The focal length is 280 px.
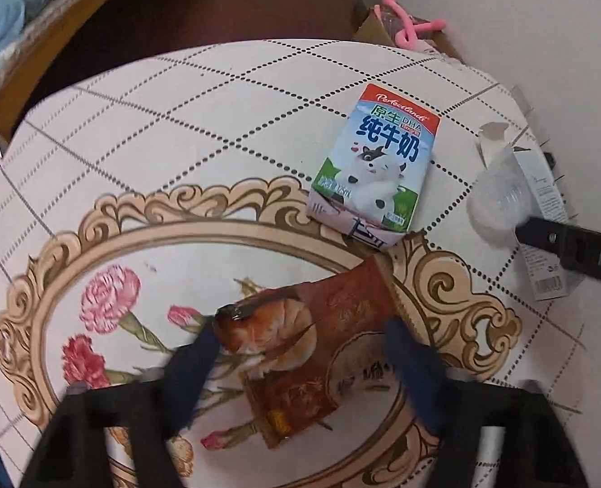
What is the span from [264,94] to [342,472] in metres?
0.24

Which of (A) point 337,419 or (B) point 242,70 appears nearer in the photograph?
(A) point 337,419

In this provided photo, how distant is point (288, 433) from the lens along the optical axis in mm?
101

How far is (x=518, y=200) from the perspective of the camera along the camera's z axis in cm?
14.0

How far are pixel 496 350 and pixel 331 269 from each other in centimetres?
12.1

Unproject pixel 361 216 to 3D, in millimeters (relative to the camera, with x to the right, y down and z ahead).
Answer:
(27, -12, 121)

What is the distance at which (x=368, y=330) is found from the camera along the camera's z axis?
117 mm

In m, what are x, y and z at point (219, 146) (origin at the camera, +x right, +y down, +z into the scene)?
(-0.050, -0.060, 0.160)

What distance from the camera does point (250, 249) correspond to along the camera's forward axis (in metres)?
0.14

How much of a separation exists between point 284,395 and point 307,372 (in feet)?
0.05

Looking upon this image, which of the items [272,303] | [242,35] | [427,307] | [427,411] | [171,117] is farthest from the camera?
[242,35]

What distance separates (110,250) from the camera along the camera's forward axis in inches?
5.38

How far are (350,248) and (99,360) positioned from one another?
159mm

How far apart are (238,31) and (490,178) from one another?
3.630ft

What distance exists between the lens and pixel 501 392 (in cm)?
5.9

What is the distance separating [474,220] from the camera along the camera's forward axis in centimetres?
15.7

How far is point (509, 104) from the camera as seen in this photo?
203 millimetres

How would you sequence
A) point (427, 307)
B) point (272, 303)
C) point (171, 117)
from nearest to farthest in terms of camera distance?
point (272, 303), point (427, 307), point (171, 117)

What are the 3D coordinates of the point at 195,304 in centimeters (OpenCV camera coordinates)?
(-5.4, 3.1, 13.3)

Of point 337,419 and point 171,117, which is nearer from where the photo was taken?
point 337,419

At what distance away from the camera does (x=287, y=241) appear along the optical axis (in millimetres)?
145

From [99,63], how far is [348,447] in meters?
1.43

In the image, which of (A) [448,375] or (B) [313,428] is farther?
(B) [313,428]
